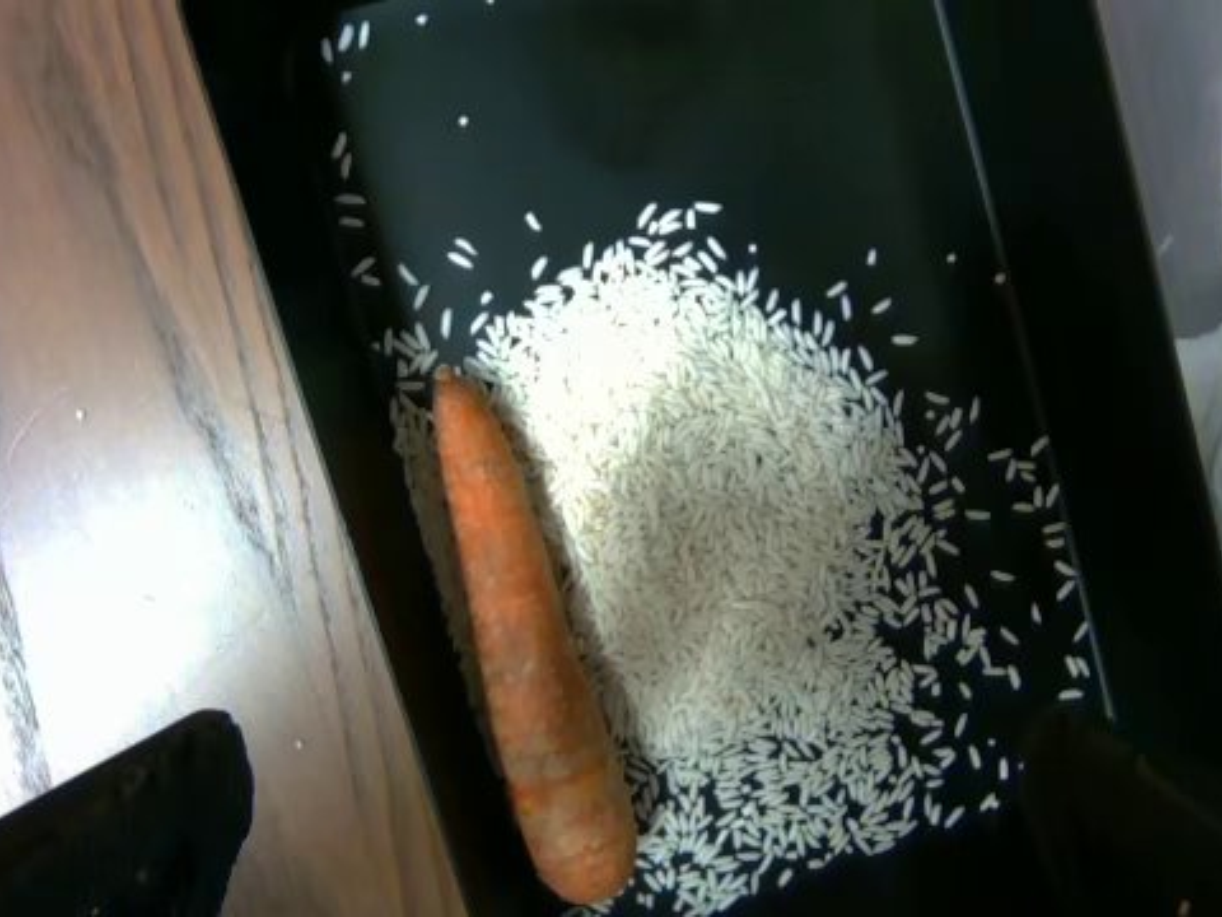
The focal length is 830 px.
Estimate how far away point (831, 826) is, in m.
0.224
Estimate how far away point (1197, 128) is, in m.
0.226
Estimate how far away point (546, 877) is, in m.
0.192
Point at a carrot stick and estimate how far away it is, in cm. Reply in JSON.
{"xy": [568, 793], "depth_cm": 18.6}
